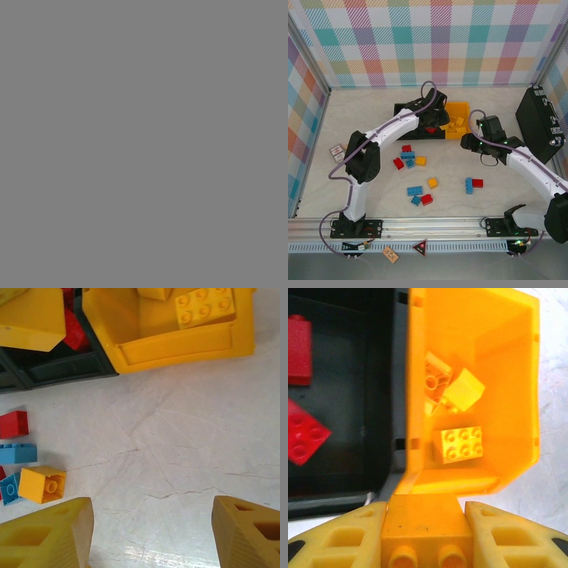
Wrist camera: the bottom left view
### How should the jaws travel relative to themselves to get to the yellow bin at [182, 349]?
right 2.6 centimeters, up 3.2 centimeters, forward 13.7 centimeters

